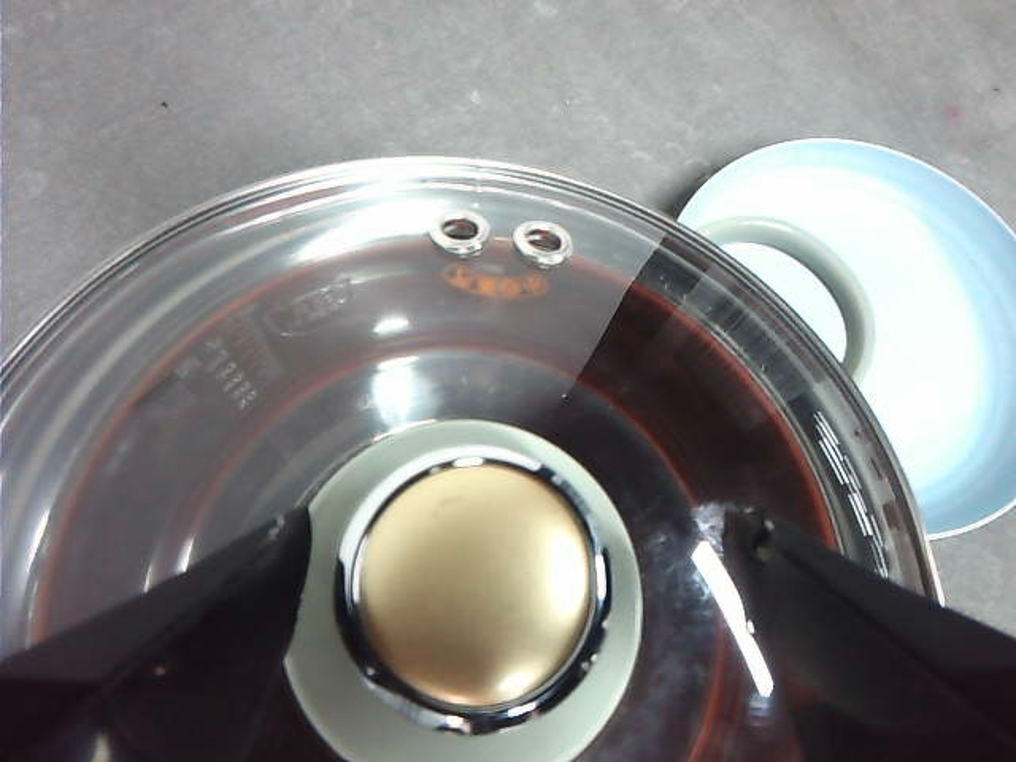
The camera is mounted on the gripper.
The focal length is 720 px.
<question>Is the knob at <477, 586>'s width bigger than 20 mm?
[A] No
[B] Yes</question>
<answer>[B] Yes</answer>
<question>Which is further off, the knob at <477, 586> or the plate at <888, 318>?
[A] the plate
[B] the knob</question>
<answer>[A] the plate</answer>
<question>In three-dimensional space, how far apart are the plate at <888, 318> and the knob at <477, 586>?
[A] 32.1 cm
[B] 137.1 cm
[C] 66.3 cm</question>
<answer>[A] 32.1 cm</answer>
